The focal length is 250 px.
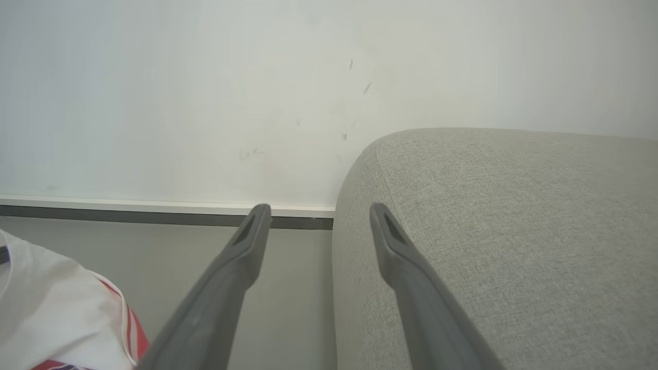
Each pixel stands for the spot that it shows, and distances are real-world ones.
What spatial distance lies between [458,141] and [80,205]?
2.511ft

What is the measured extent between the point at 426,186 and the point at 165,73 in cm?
44.4

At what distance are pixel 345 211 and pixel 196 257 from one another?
393 mm

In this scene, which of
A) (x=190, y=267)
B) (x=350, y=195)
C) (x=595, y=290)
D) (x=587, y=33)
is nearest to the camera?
(x=595, y=290)

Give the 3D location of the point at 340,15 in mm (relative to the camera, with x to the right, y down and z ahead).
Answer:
(15, -276, 357)

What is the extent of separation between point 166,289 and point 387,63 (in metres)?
0.568

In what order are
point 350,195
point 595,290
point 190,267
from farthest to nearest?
1. point 190,267
2. point 350,195
3. point 595,290

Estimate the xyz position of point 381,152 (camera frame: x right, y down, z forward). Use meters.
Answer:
(0.060, -0.062, 0.293)

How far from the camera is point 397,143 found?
297 millimetres

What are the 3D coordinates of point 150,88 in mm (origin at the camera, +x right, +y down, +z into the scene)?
(-304, -197, 413)

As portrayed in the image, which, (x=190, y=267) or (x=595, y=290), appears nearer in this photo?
(x=595, y=290)

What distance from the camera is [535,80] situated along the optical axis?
408mm

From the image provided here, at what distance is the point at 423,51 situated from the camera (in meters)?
0.385

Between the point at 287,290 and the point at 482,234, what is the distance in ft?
1.331

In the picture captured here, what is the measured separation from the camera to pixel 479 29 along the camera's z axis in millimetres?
366

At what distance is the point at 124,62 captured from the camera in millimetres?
388

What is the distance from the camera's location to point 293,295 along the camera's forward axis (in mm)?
486

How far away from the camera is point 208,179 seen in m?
0.523

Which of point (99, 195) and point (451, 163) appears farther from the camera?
point (99, 195)

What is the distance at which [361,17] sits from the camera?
35.9 centimetres

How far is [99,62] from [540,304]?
619 millimetres

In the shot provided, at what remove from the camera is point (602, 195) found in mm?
188

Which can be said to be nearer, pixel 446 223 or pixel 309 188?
pixel 446 223
